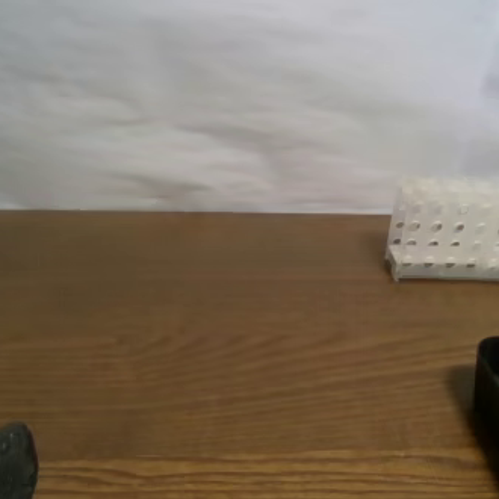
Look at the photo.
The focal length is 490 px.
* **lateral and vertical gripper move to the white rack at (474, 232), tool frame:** 185 mm to the right, 99 mm down.
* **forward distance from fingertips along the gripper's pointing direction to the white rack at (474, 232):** 376 mm.
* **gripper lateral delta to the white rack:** 185 mm to the right.
